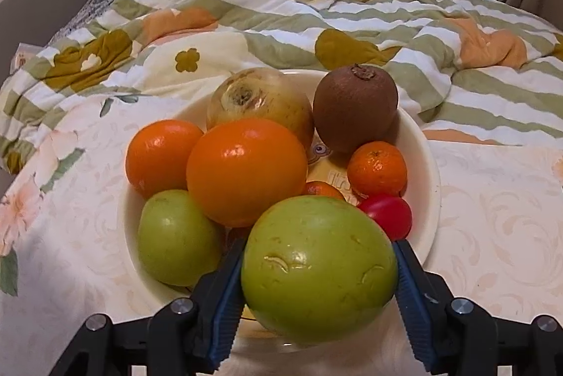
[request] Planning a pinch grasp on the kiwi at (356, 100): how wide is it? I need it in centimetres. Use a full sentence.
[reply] For the kiwi at (356, 100), the width is 5.1 centimetres.
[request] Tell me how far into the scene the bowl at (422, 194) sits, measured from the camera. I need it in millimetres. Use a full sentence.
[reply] Relative to the camera, the bowl at (422, 194) sits at a depth of 167 millimetres.
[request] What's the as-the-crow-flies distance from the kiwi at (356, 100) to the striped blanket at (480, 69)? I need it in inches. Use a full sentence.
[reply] Measured point to point, the kiwi at (356, 100) and the striped blanket at (480, 69) are 22.9 inches apart.
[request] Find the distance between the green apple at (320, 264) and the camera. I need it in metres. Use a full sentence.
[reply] The camera sees the green apple at (320, 264) at a depth of 0.084 metres.
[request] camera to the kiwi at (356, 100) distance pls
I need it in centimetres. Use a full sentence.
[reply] The kiwi at (356, 100) appears at a camera distance of 17.0 centimetres.
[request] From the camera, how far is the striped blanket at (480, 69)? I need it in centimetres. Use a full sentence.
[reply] In camera coordinates, the striped blanket at (480, 69) has a depth of 60.0 centimetres.
